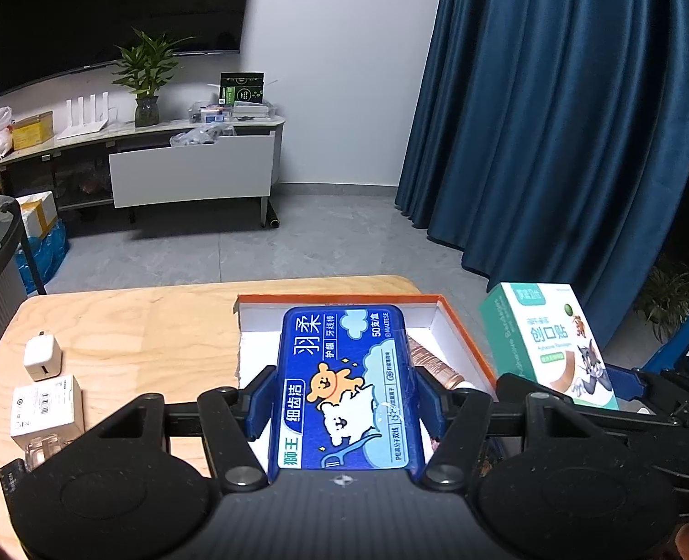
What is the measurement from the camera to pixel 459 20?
1.13m

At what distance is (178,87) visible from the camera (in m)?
1.25

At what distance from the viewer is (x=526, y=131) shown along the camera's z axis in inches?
40.27

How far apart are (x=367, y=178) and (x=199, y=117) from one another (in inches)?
38.42

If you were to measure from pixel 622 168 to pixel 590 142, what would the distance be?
15.5 cm

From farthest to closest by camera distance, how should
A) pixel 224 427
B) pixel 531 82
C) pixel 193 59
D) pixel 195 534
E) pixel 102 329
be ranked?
pixel 193 59 > pixel 531 82 > pixel 102 329 > pixel 224 427 > pixel 195 534

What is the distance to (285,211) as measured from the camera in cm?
158.1

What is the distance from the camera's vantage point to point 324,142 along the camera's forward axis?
64.81 inches

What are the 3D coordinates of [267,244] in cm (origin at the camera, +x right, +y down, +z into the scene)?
(-29.9, -14.0, 130.4)

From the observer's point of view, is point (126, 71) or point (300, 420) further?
point (126, 71)

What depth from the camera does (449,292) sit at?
121.2 centimetres

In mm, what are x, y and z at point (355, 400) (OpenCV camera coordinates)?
(4, 46, 126)

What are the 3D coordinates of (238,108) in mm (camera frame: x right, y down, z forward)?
(-450, -735, 1273)

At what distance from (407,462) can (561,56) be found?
1.30 meters

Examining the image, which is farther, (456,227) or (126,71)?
(456,227)

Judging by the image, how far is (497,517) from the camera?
4.2 cm

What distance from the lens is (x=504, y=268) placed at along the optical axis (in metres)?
1.17

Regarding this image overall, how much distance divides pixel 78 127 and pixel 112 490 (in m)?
1.68

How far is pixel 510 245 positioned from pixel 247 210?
114.2 centimetres

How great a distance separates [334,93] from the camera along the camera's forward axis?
1497 millimetres

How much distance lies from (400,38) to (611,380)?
5.774 feet

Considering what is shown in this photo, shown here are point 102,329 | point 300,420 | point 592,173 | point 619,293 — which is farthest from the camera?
point 592,173

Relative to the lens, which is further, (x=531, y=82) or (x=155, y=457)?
(x=531, y=82)
